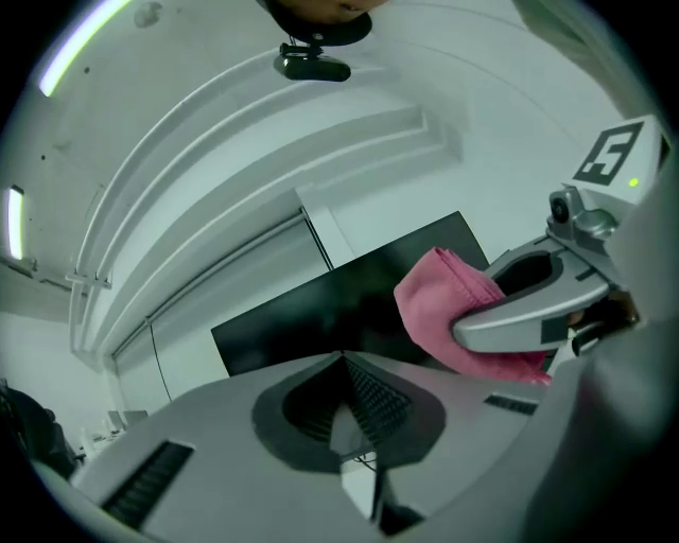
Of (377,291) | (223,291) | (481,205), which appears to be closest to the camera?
(377,291)

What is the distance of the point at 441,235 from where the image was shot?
0.297 meters

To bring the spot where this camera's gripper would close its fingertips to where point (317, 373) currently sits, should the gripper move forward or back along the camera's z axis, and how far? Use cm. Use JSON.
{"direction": "back", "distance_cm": 3.3}

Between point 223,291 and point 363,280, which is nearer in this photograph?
point 363,280

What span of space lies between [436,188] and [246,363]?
99.3cm

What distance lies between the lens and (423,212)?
678 millimetres

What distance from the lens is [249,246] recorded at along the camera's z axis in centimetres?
89.2

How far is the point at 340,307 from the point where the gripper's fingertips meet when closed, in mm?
156

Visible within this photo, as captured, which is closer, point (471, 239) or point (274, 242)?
point (471, 239)

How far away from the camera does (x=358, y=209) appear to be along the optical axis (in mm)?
698

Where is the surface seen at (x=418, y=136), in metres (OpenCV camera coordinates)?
(0.469, -0.807, 0.732)

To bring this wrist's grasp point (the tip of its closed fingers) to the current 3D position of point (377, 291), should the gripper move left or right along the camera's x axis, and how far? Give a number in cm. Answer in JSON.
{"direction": "right", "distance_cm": 5.6}

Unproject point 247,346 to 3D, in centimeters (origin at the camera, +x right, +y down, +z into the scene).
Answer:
(-16.5, 13.5, 24.8)

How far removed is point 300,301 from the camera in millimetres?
268

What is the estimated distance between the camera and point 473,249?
0.967ft

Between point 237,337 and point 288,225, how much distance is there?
76.1cm

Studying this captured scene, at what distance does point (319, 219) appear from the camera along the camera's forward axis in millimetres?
677

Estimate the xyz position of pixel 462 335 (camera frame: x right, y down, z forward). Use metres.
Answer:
(0.104, 0.055, 0.112)

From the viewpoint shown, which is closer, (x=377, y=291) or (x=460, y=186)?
(x=377, y=291)

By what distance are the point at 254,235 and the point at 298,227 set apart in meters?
0.279

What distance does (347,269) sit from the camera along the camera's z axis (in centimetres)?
28.0

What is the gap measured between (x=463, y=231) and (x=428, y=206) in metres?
0.466

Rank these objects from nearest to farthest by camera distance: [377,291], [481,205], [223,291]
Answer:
[377,291] → [481,205] → [223,291]

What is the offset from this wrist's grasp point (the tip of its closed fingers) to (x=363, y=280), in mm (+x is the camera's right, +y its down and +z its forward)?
(33, -36, 166)

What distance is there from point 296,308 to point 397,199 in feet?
2.246

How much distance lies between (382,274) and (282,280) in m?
0.685

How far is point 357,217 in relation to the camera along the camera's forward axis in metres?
0.689
